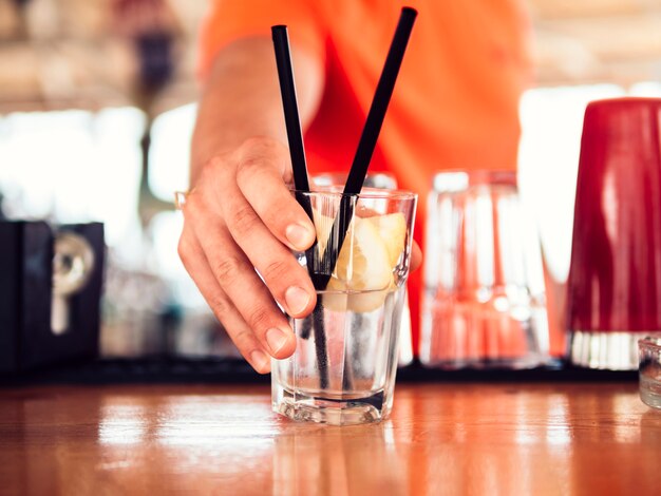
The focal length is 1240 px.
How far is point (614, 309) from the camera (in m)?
0.58
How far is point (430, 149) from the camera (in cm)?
90.4
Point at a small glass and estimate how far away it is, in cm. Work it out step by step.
Pixel: (350, 312)
Edges: (326, 422), (377, 190)
Apparent span = √((377 − 326)² + (422 − 190)²) = 238 px
Actual span ≈ 9.0 cm
Depth = focal length × actual span ÷ apparent span = 1240 × 9.0 ÷ 238 = 46.9 cm
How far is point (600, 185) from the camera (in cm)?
59.9
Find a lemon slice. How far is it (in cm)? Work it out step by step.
Pixel: (363, 261)
Edges: (344, 310), (381, 215)
Apparent span = √((381 − 344)² + (310 − 215)²) = 102 px
Actual span ≈ 3.8 cm
Depth = focal length × actual span ÷ apparent span = 1240 × 3.8 ÷ 102 = 46.2 cm
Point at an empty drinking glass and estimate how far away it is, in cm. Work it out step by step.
Pixel: (482, 277)
Edges: (473, 171), (490, 365)
Apparent span = √((490 − 473)² + (365 − 171)²) = 195 px
Actual span ≈ 11.0 cm
Depth = focal length × actual span ÷ apparent span = 1240 × 11.0 ÷ 195 = 69.9 cm
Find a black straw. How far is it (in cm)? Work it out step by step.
Pixel: (300, 187)
Edges: (281, 25), (325, 386)
Apparent span = √((325 − 281)² + (386 − 25)²) = 364 px
Actual span ≈ 13.7 cm
Depth = focal length × actual span ÷ apparent span = 1240 × 13.7 ÷ 364 = 46.7 cm
